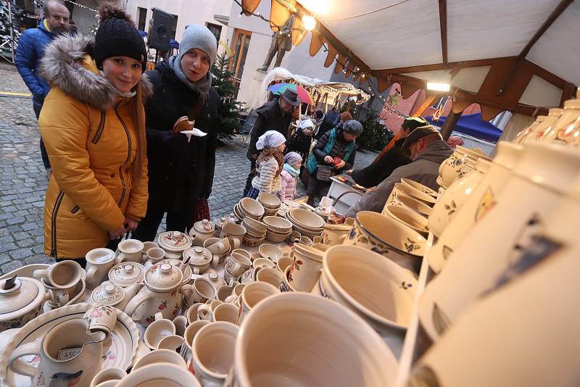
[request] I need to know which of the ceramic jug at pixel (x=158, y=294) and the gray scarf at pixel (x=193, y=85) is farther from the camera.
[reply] The gray scarf.
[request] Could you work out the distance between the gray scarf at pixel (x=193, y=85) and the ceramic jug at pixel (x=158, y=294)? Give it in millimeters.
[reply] 1061 mm.
